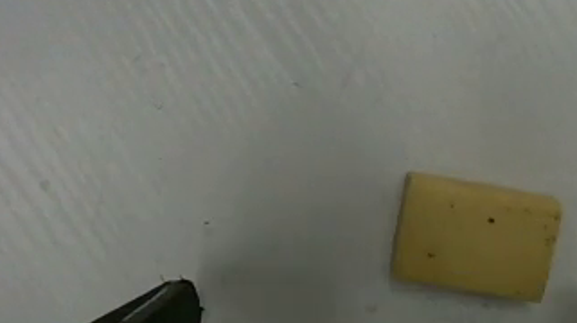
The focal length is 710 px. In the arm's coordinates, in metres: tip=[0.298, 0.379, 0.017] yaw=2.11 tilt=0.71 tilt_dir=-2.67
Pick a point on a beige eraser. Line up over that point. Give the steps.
Beige eraser: at (471, 237)
Going straight down, the gripper lands at: (386, 288)
Gap right in the picture: about 0.017 m
Gap up in the picture: about 0.013 m
Picture right, in the arm's axes = (cos(yaw), sin(yaw)) = (cos(2.11), sin(2.11)) = (-0.513, 0.858)
Picture up, in the arm's axes = (-sin(yaw), cos(yaw)) = (-0.858, -0.513)
Move = gap right * picture right + gap up * picture up = 0.017 * (-0.513, 0.858) + 0.013 * (-0.858, -0.513) = (-0.020, 0.008) m
New position = tip + move = (0.298, 0.379) + (-0.020, 0.008) = (0.278, 0.387) m
Length of the move = sqrt((-0.020)^2 + 0.008^2) = 0.022 m
Lined up before moving (within 0.02 m)? 0.022 >= 0.02, so no
